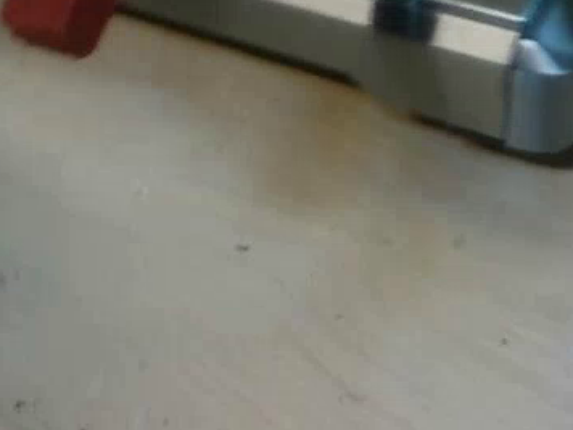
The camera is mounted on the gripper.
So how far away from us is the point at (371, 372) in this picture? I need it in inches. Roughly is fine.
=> Estimated at 14 in.
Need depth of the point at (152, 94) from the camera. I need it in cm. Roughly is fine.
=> 44 cm or so.
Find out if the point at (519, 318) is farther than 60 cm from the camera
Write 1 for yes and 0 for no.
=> 0
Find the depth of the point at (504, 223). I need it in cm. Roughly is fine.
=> About 36 cm from the camera.
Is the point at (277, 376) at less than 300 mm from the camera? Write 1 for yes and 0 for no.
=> 0
